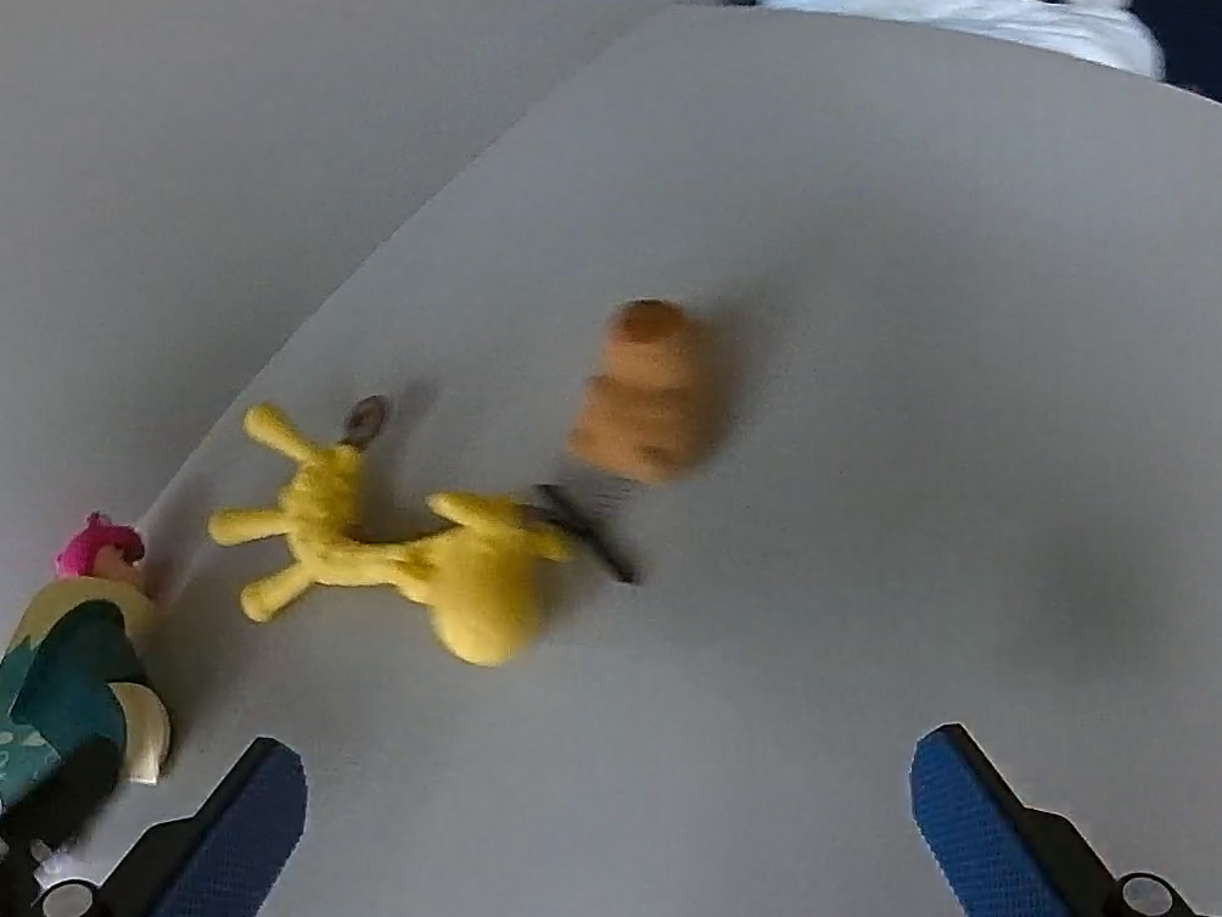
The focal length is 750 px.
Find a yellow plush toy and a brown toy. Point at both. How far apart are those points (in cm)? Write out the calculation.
Yellow plush toy: at (472, 576), depth ≈ 17.2 cm
Brown toy: at (649, 412), depth ≈ 17.0 cm
Difference across the image ≈ 5.6 cm
Depth difference = 17.2 − 17.0 = 0.2 cm
Straight-line distance = √(difference across the image² + depth difference²) = √(5.6² + 0.2²) = 5.6 cm
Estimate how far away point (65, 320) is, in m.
0.237
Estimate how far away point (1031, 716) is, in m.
0.135
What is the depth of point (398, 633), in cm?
21.2
